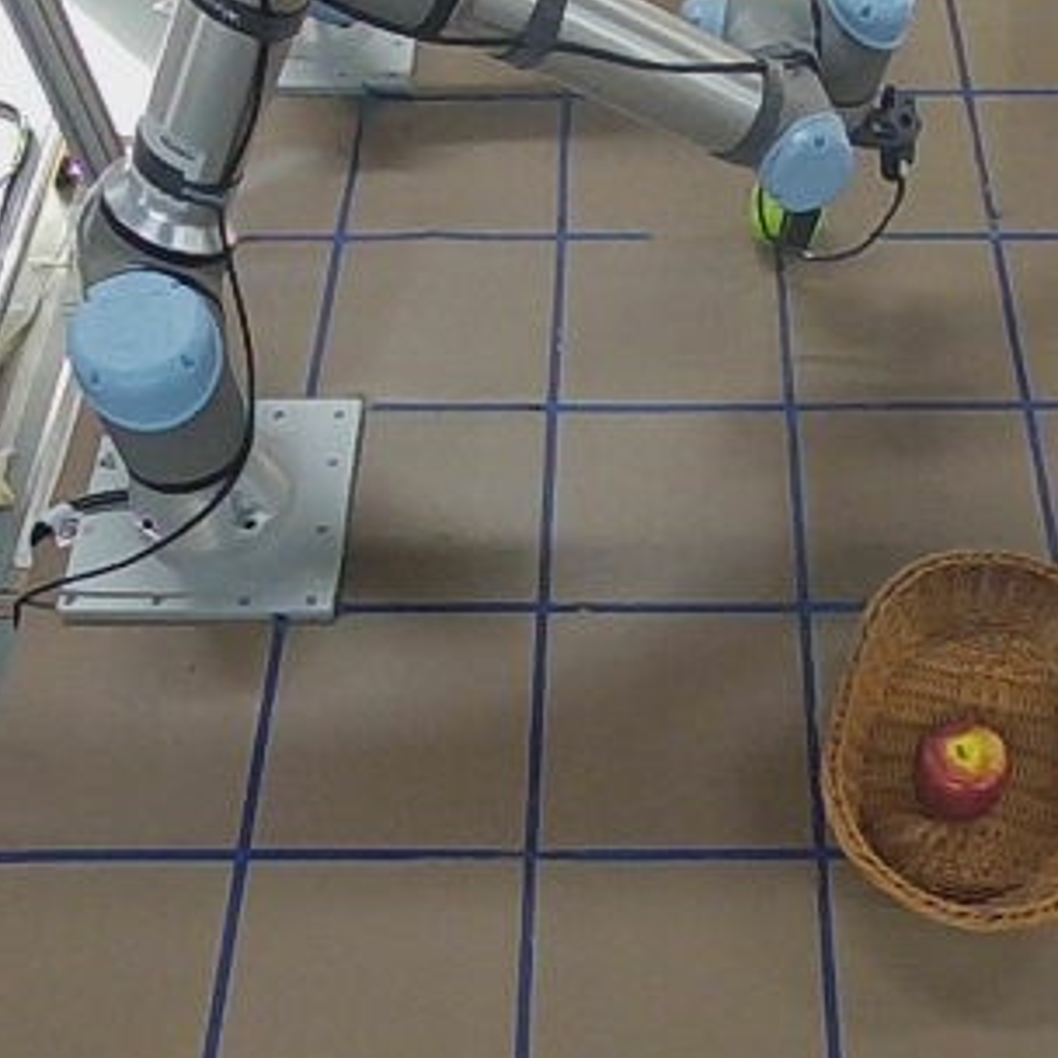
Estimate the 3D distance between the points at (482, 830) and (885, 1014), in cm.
36.0
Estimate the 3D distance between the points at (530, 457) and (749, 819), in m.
0.435
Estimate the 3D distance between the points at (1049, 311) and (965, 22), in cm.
50.7
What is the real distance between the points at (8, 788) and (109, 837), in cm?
10.7
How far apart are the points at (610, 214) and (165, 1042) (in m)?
0.977
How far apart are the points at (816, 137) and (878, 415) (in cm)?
35.9
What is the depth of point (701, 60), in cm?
93.5
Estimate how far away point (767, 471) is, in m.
1.261
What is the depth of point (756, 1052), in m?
0.983
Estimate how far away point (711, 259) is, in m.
1.408
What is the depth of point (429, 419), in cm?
129.4
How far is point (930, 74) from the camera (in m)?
1.560
